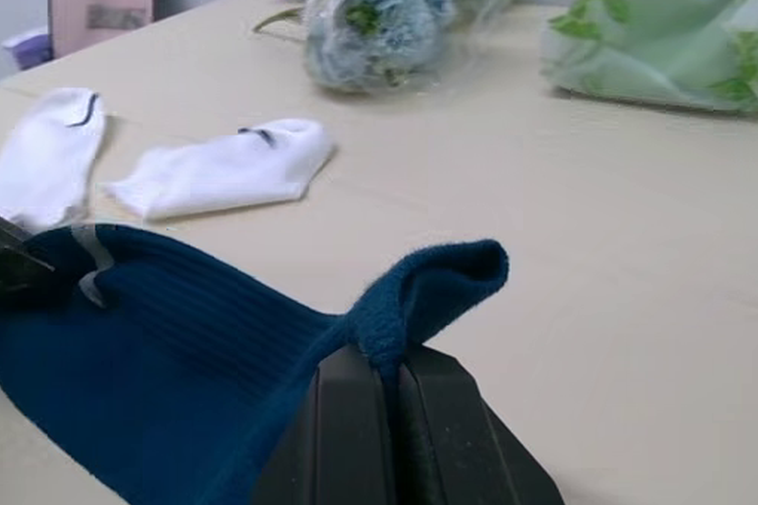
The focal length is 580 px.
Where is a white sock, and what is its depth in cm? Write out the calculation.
Location: (268, 164)
Edges: (114, 194), (332, 151)
Apparent size = sqrt((332 - 114)^2 + (194 - 151)^2) = 222 px
Real size ≈ 14.7 cm
Distance from the camera = focal length * real size / apparent size = 580 * 14.7 / 222 = 38.4 cm
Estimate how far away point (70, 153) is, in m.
0.451
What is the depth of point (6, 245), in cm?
19.8
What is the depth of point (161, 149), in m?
0.415
